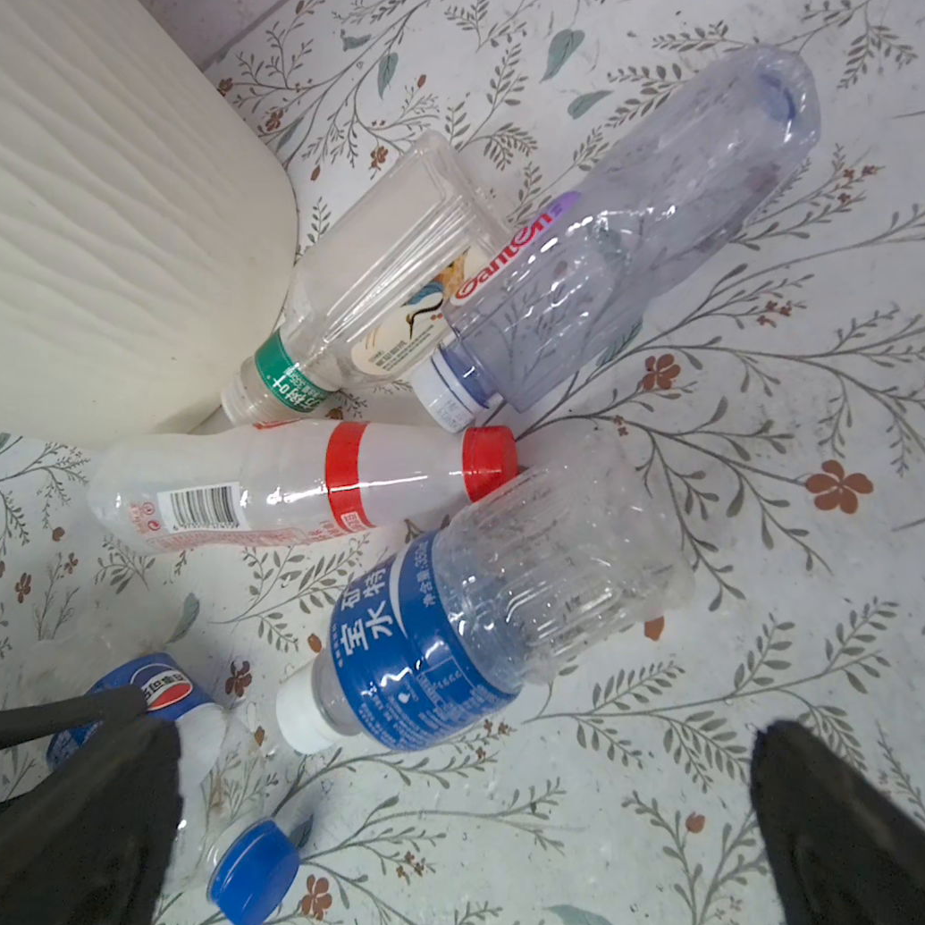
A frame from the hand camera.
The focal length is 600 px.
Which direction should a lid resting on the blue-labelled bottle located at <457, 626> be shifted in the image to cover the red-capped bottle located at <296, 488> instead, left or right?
Left

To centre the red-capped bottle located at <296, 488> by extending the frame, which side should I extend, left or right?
Left

